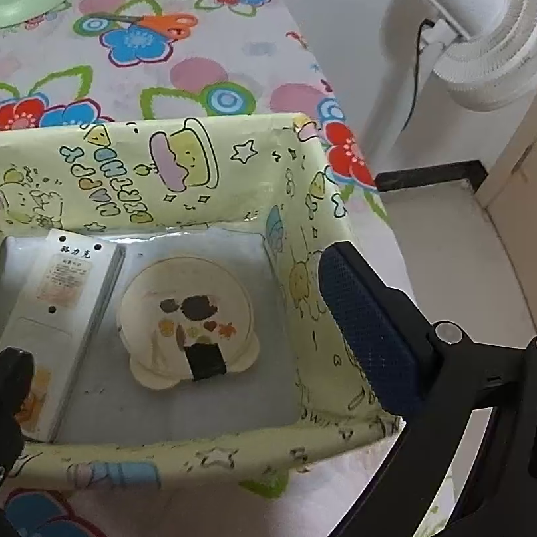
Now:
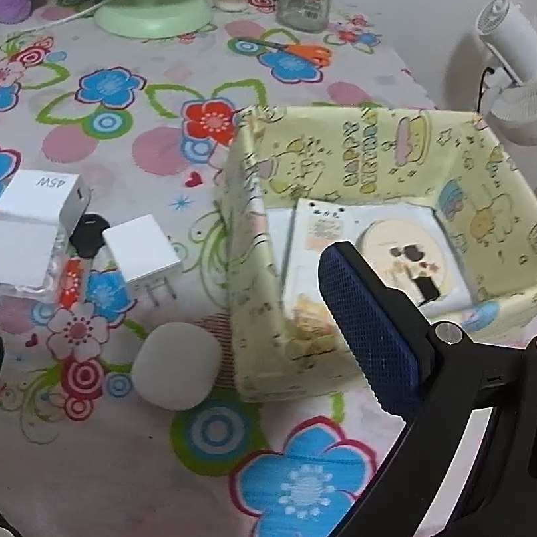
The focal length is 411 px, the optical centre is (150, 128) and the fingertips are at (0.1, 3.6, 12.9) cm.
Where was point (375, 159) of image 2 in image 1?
[132, 186]
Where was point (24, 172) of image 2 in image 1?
out of view
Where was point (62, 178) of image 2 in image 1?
out of view
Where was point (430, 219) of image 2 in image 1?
[257, 251]
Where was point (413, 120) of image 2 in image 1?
[174, 134]
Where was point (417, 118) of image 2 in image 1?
[181, 131]
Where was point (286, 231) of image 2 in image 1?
[25, 271]
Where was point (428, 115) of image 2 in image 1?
[204, 125]
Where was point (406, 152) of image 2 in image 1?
[180, 175]
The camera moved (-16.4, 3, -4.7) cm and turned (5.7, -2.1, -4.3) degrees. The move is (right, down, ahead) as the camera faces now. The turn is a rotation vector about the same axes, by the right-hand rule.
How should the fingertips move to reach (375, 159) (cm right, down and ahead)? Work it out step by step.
Match in image 1: (132, 186)
Lens distortion: too large to triangulate
Estimated depth ≈ 26.0 cm
Right of the camera ≈ 16.0 cm
Down from the camera ≈ 2.2 cm
Offset = (right, down, depth) - fingertips = (16.0, 2.2, 26.0) - (0.1, 3.6, 12.9) = (15.9, -1.4, 13.1) cm
Between the fingers? no
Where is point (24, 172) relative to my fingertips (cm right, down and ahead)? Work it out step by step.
Match in image 1: out of view, so can't triangulate
Estimated depth ≈ 30.9 cm
Right of the camera ≈ -9.8 cm
Down from the camera ≈ 3.4 cm
Offset = (right, down, depth) - fingertips = (-9.8, 3.4, 30.9) - (0.1, 3.6, 12.9) = (-9.9, -0.2, 18.0) cm
Between the fingers? no
